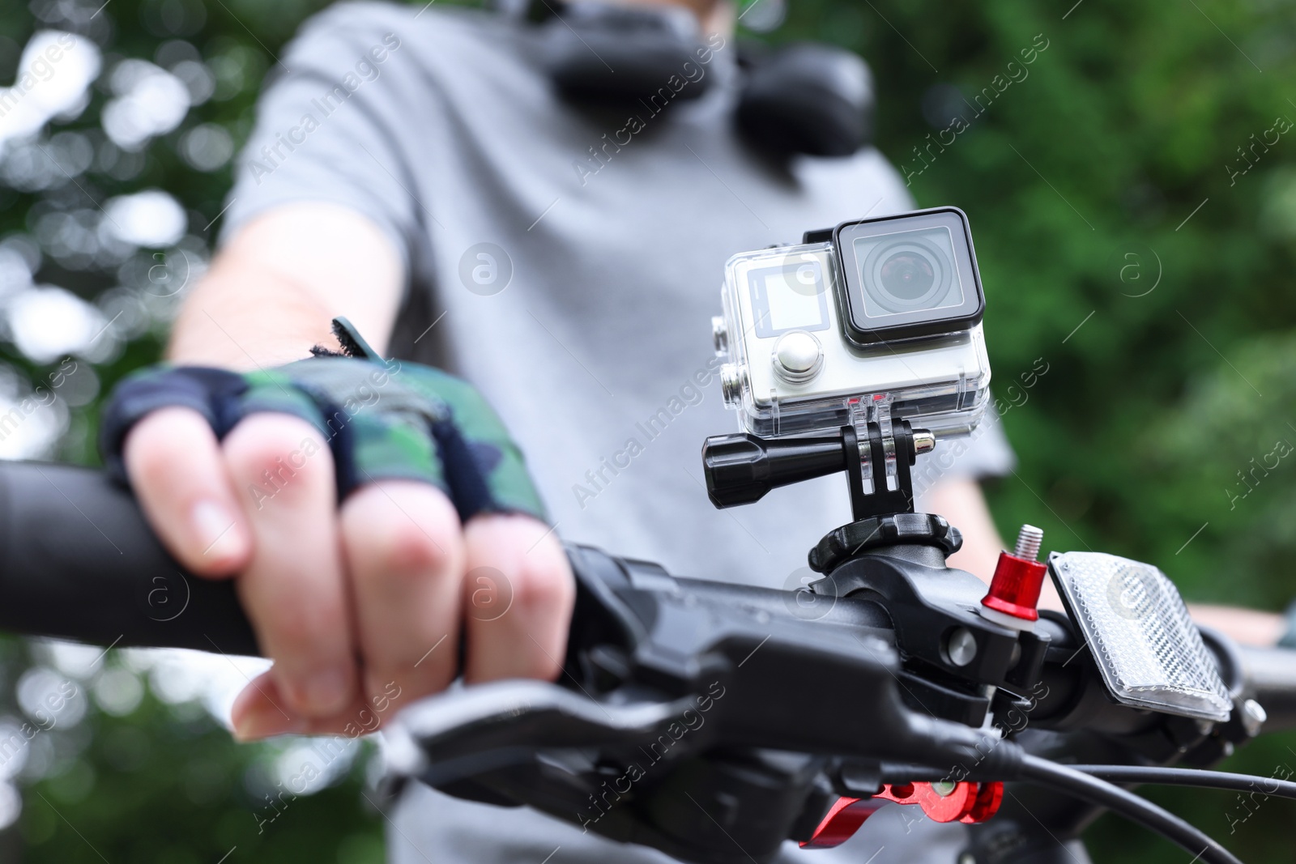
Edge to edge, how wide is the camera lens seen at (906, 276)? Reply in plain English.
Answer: Just about 1 in.
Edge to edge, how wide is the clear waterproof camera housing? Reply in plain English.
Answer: Just about 3 in.
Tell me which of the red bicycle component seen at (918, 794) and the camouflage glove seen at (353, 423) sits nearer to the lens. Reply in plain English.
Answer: It's the camouflage glove.
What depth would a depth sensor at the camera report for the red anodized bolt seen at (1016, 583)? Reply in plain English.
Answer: The red anodized bolt seen at (1016, 583) sits about 14 in away.
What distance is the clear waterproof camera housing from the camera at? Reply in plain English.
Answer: Maybe 14 in.
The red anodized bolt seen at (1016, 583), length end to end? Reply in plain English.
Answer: It measures roughly 1 in.
